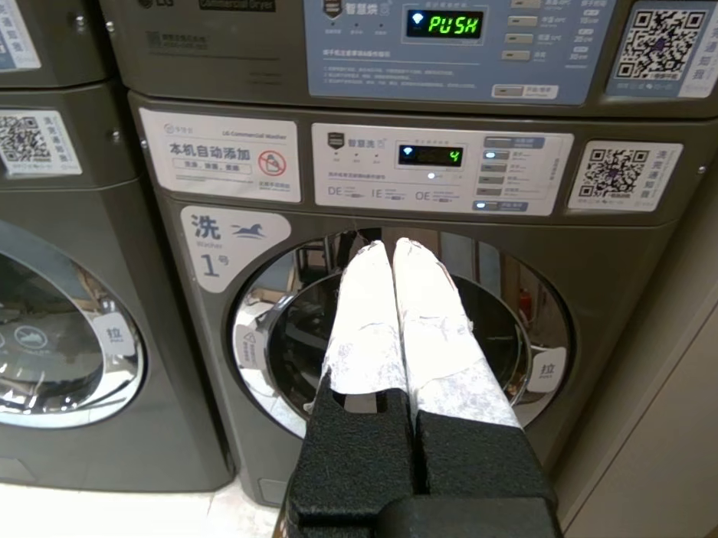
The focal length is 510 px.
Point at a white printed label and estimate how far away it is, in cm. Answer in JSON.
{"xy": [220, 155], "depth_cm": 58.9}
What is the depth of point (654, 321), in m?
0.747
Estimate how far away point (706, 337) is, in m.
0.693
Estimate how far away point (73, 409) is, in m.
0.980
